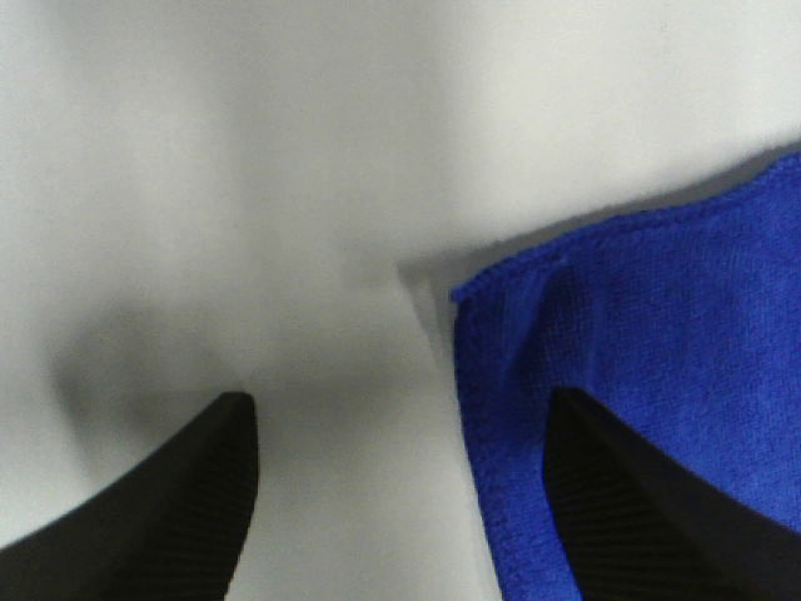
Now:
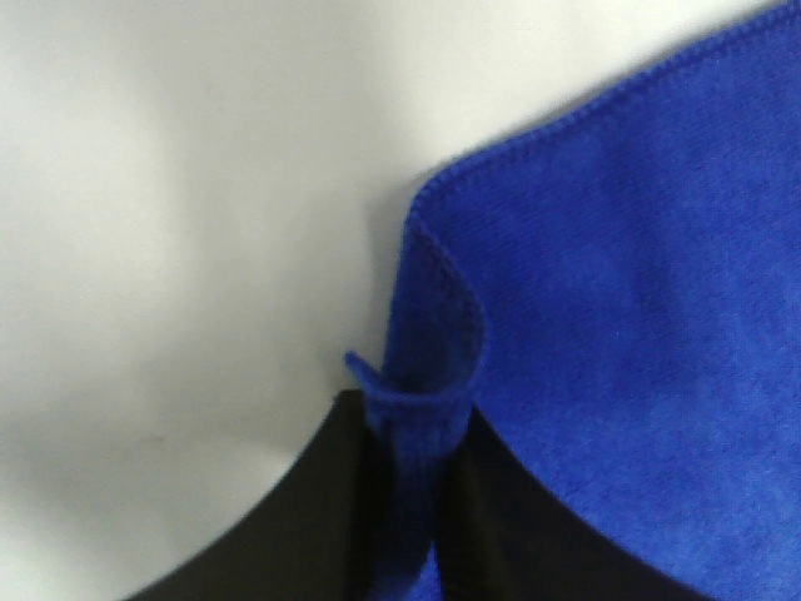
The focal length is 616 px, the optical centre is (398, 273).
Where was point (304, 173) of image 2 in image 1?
[706, 124]
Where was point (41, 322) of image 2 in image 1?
[472, 211]
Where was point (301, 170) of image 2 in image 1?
[704, 121]
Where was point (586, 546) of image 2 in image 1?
on the gripper
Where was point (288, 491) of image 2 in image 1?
on the gripper
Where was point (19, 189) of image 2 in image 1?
[491, 93]
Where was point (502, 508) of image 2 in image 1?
on the gripper
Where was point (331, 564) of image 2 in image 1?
on the gripper
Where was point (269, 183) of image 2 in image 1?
[677, 127]
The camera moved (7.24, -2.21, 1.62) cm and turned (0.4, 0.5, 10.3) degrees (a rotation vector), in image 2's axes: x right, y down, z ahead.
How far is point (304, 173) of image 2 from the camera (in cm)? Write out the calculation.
Match in image 1: (706, 124)
Lens distortion: small
Without the rotation = (706, 124) rotated by (-0.4, -0.5, -10.3) degrees = (668, 77)
Shift in x = 668 - 304 = 364 px
Pixels from centre = 668 - 398 = 270 px
Depth = (focal length · move right - pixels from centre · move ahead) / shift = (616 · 7.24 - 270 · 1.62) / 364 = (4459.84 - 437.4) / 364 = 4022.44 / 364 = 11.1 cm
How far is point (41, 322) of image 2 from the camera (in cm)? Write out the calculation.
Match in image 1: (472, 211)
Lens distortion: small
Without the rotation = (472, 211) rotated by (-0.4, -0.5, -10.3) degrees = (455, 204)
Shift in x = 455 - 41 = 414 px
Pixels from centre = 455 - 398 = 57 px
Depth = (focal length · move right - pixels from centre · move ahead) / shift = (616 · 7.24 - 57 · 1.62) / 414 = (4459.84 - 92.34) / 414 = 4367.5 / 414 = 10.5 cm
